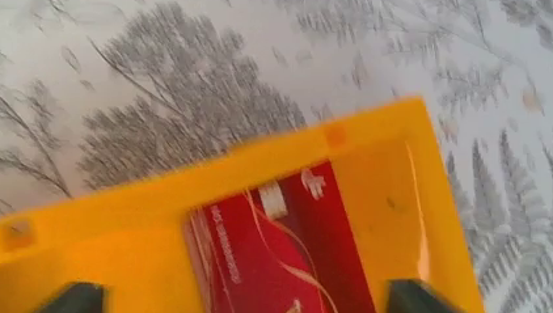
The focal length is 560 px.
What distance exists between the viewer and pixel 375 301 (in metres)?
0.221

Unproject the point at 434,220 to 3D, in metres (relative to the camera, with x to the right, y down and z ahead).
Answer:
(0.049, 0.020, 0.181)

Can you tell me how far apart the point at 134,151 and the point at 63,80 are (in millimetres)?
38

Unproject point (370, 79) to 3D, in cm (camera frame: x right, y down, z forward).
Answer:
(4.3, -3.6, 26.4)

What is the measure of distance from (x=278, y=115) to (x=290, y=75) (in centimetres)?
1.9

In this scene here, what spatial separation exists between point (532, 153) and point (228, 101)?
0.560 feet

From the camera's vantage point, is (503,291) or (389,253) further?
(503,291)

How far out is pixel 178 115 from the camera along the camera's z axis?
8.83 inches

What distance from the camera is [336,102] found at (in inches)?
10.06

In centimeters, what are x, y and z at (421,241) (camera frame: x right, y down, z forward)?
(4.5, 2.6, 18.4)

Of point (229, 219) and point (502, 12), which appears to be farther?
point (502, 12)

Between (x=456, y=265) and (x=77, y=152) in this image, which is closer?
(x=456, y=265)

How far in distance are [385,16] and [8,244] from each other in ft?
0.666

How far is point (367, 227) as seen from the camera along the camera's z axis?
0.685ft

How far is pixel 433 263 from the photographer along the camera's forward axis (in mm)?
183

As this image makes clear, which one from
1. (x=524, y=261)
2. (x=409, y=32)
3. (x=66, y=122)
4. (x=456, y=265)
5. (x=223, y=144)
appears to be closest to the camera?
(x=456, y=265)

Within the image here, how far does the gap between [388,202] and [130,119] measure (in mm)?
101

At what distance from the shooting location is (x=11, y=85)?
0.650ft

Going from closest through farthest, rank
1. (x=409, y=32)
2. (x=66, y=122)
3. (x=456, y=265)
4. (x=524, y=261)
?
1. (x=456, y=265)
2. (x=66, y=122)
3. (x=409, y=32)
4. (x=524, y=261)

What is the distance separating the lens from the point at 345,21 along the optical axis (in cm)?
26.0

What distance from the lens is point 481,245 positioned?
285 millimetres

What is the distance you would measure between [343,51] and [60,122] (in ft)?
0.423

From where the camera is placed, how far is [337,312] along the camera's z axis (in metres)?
0.216
